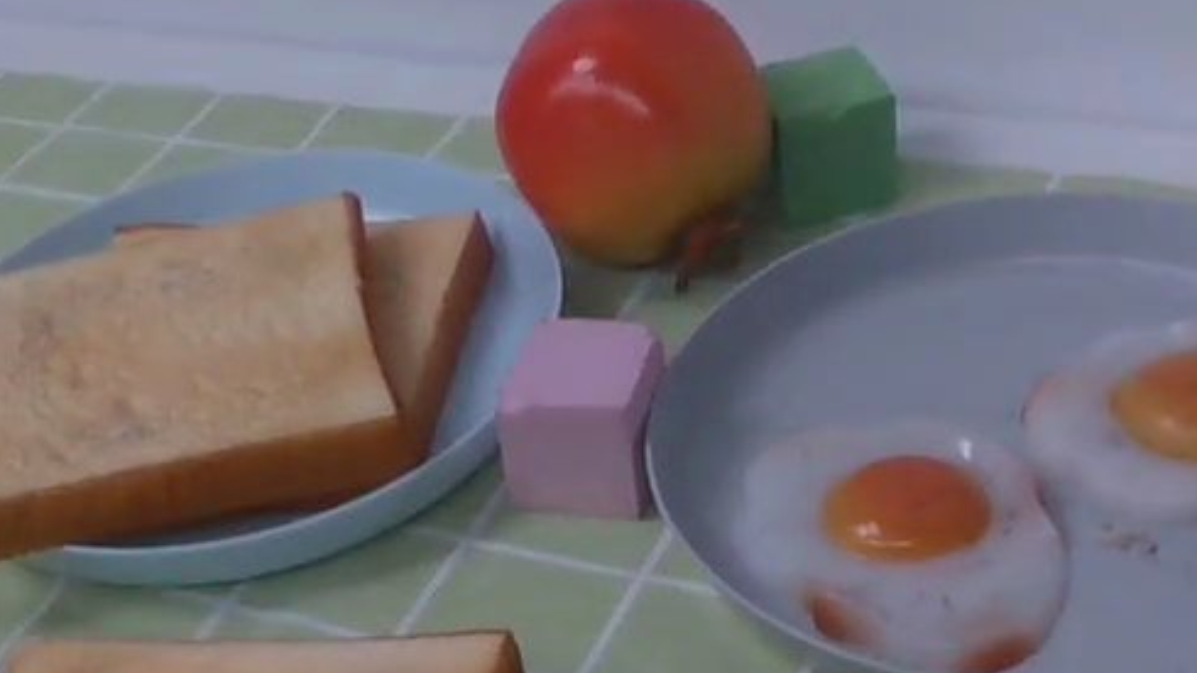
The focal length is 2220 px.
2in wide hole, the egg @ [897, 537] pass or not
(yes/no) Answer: No
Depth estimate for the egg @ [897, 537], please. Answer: 51.1cm
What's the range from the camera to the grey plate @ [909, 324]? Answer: 58.4cm
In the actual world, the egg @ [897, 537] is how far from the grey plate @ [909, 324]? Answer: 9.1cm
